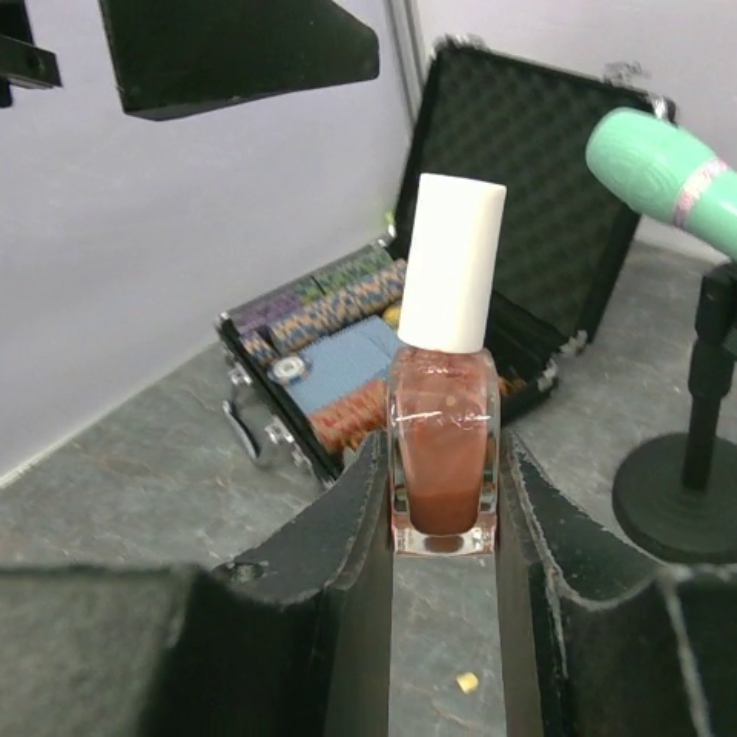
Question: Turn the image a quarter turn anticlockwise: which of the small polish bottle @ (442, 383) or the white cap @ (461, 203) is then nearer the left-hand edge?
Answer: the white cap

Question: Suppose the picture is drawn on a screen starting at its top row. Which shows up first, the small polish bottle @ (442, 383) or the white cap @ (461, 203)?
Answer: the white cap

